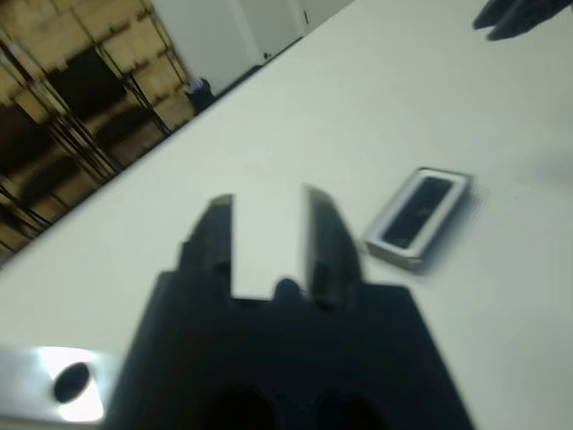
Q: Give me the range from the camera to the spot at pixel 135,78. Answer in centimetres.
A: 222.6 centimeters
Q: Point to any box. Answer "missing" if you can't see it.
A: 420,217
